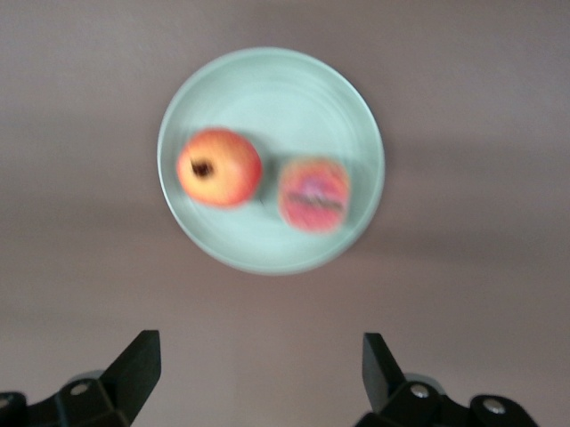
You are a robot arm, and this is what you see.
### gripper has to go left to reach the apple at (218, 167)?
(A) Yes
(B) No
A

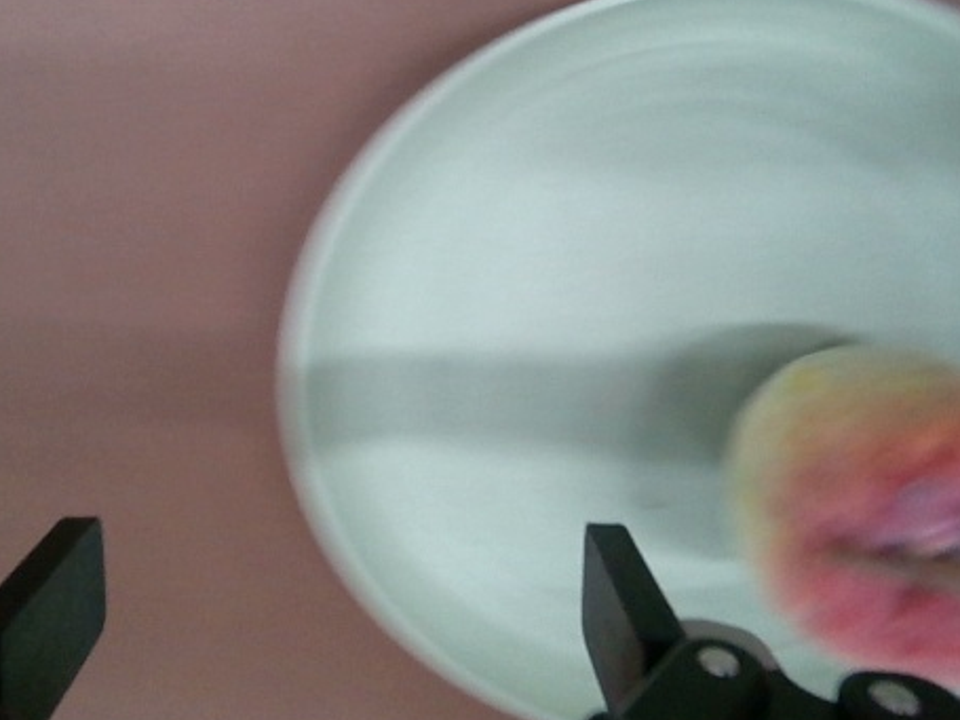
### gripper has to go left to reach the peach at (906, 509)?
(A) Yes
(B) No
B

